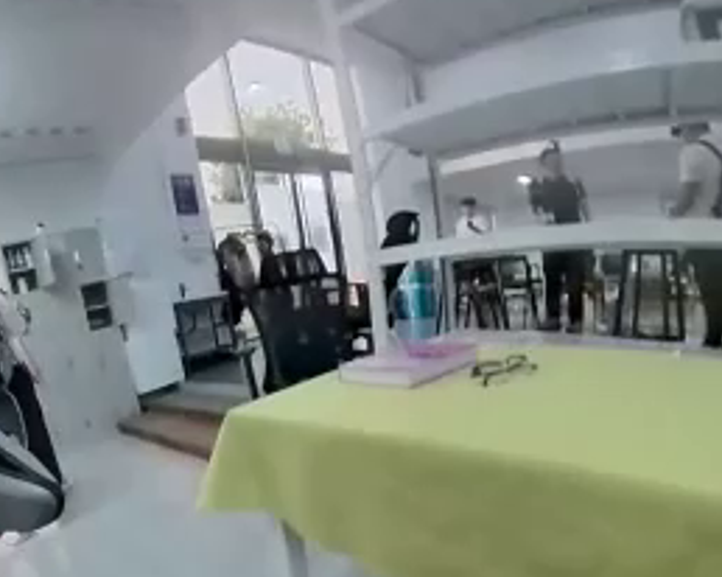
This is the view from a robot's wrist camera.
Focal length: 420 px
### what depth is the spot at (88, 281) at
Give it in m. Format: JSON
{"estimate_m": 3.39}

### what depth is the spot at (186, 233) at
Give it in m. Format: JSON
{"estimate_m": 4.79}

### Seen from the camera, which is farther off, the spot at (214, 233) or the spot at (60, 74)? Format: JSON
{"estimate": "spot at (214, 233)"}

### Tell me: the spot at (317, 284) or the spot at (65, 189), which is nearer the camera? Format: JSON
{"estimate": "spot at (317, 284)"}

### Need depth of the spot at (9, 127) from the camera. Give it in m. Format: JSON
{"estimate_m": 3.09}

